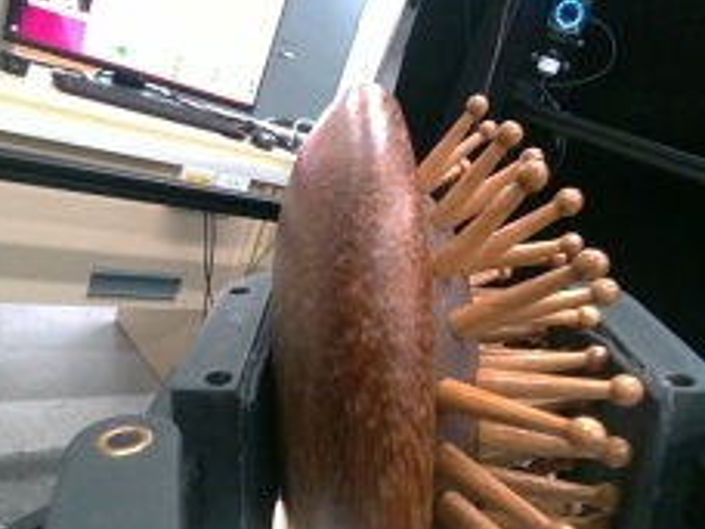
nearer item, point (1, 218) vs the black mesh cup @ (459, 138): Black mesh cup not found.
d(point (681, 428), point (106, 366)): 193 centimeters.
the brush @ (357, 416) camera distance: 7 centimeters.
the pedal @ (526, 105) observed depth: No pedal in this image.
